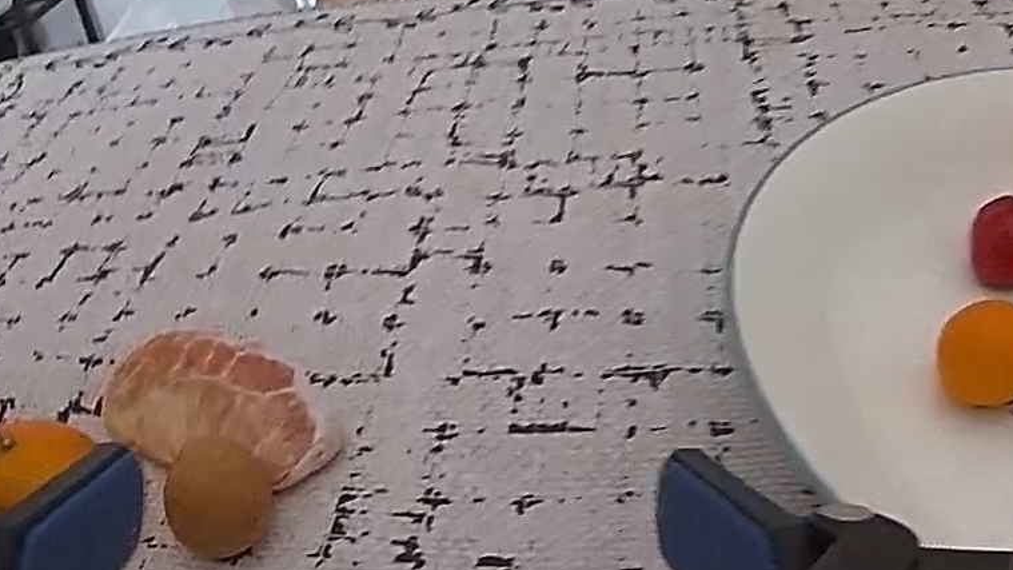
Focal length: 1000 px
grip width for the brownish-yellow round fruit @ 216,498 ... 2.5 cm
the brownish-yellow round fruit @ 216,498 camera distance ... 21.2 cm
depth reading for the peeled pomelo segment @ 186,385 ... 24.5 cm
